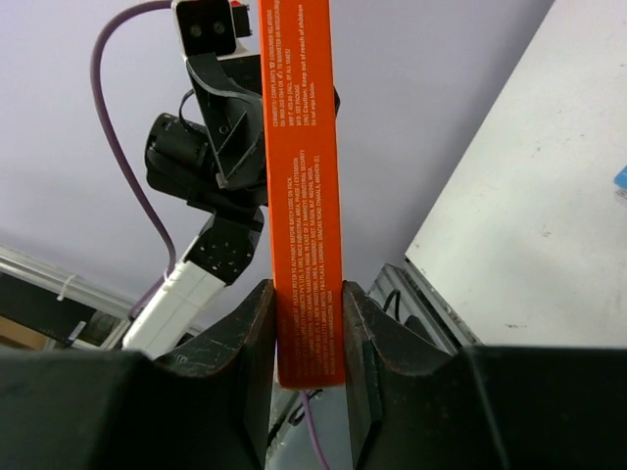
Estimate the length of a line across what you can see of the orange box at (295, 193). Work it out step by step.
Real size: about 2.3 cm
Opposite edges: (270, 195), (338, 191)
Size in pixels = sqrt((338 - 270)^2 + (195 - 191)^2) = 68 px
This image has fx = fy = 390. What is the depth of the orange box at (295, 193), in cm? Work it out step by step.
Distance = focal length * real size / size in pixels = 390 * 2.3 / 68 = 13.2 cm
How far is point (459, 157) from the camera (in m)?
0.714
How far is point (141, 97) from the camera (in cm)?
64.3
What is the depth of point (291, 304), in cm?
13.3
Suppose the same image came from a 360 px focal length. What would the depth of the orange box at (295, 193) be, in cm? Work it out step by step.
Distance = focal length * real size / size in pixels = 360 * 2.3 / 68 = 12.2 cm
